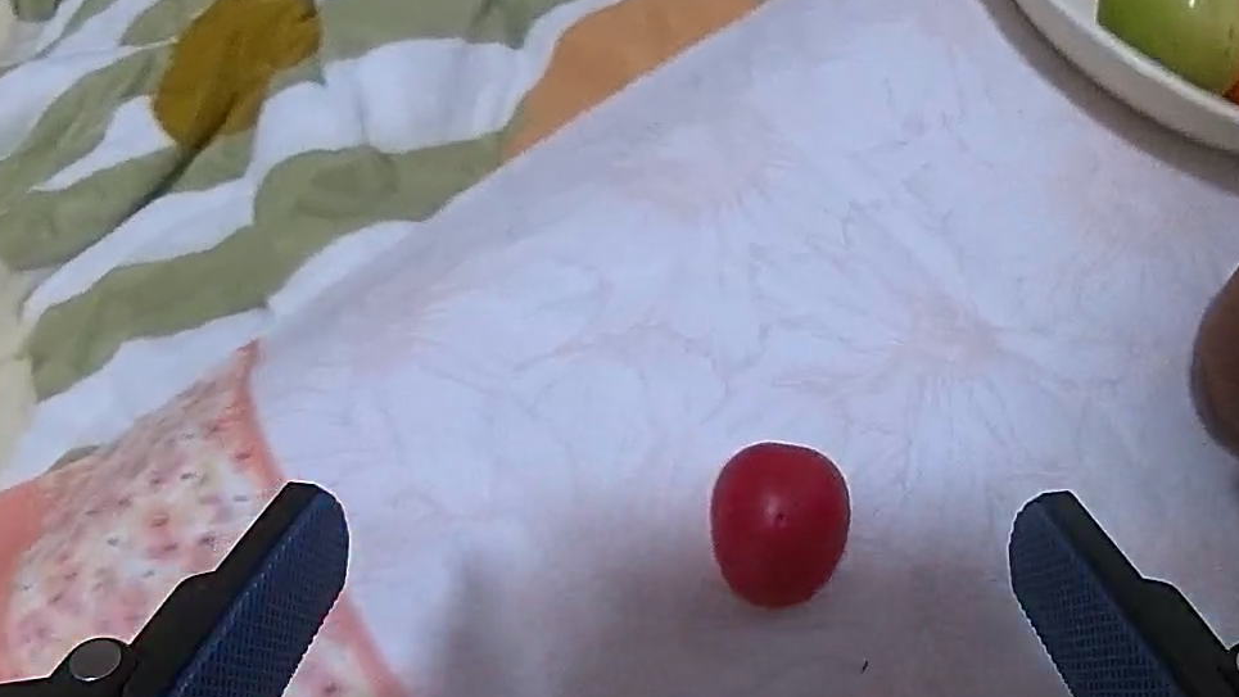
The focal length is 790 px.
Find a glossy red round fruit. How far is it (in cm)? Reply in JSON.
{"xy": [777, 499], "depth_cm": 15.3}
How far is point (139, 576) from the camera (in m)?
0.16
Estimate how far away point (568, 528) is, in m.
0.17
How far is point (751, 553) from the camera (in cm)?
15.1
